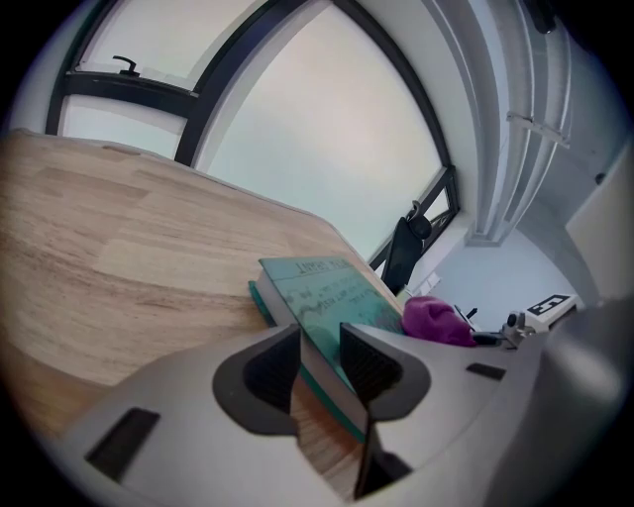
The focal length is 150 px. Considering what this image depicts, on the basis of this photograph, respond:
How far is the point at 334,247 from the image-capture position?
0.40m

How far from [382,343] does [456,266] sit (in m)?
2.12

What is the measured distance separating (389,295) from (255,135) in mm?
821

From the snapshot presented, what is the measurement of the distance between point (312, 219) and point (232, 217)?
0.30 metres

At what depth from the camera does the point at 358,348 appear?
0.08m

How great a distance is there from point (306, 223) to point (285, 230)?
0.421 feet

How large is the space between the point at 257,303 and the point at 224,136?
0.76 m

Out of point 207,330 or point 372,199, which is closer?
point 207,330

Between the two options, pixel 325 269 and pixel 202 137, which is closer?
pixel 325 269

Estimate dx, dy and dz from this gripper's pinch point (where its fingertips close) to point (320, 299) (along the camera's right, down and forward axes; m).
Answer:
(-0.005, -0.013, 0.020)

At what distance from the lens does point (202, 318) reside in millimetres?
93

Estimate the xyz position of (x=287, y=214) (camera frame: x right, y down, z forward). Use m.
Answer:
(-0.079, -0.108, 0.390)

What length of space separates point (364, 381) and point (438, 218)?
231.0 centimetres

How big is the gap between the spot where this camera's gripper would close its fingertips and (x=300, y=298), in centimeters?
3.0

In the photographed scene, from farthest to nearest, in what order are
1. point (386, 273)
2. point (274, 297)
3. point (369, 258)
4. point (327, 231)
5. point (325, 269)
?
point (369, 258)
point (386, 273)
point (327, 231)
point (325, 269)
point (274, 297)

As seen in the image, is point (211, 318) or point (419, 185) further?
point (419, 185)

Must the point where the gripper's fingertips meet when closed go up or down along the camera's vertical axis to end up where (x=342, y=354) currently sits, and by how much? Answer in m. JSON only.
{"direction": "down", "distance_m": 0.018}

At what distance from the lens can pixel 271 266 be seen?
0.417ft

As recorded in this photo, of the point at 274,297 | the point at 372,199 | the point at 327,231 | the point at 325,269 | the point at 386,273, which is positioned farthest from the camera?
the point at 372,199

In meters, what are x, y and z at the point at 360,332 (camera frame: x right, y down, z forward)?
(0.026, 0.048, 0.083)

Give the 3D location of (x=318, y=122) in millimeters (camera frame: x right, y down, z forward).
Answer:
(7, -649, 592)

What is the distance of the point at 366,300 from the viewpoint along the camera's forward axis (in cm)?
15.6

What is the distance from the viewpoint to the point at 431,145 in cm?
85.8

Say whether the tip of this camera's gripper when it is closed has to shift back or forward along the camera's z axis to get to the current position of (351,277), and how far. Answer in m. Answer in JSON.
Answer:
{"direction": "forward", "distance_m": 0.066}

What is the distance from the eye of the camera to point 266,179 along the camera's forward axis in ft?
2.29

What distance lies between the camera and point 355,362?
7.7 cm

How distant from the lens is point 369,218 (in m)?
1.15
